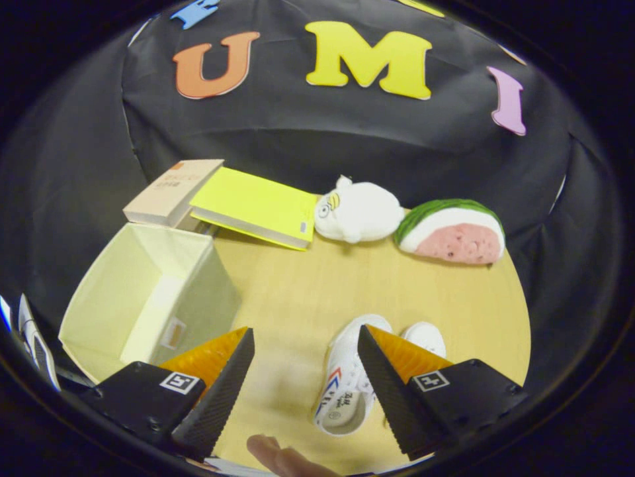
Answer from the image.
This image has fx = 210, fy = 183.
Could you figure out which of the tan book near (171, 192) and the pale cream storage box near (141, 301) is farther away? The more distant is the tan book.
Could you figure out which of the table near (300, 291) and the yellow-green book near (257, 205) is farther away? The more distant is the yellow-green book.
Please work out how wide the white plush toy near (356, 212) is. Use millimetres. Something like 180 mm.
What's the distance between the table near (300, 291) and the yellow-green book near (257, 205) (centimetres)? 22.6 cm
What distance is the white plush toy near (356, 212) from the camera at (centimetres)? About 40.4 cm.
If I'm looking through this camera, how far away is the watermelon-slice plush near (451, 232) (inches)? 14.2 in, roughly.
